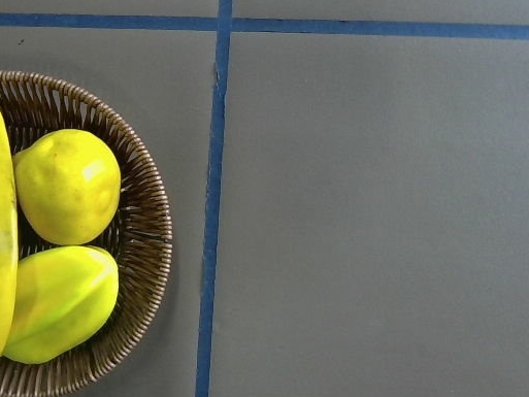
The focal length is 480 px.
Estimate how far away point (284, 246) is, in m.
0.36
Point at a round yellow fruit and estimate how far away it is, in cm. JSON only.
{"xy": [67, 185], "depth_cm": 29.0}
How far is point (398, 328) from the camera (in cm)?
35.3
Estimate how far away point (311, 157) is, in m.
0.36
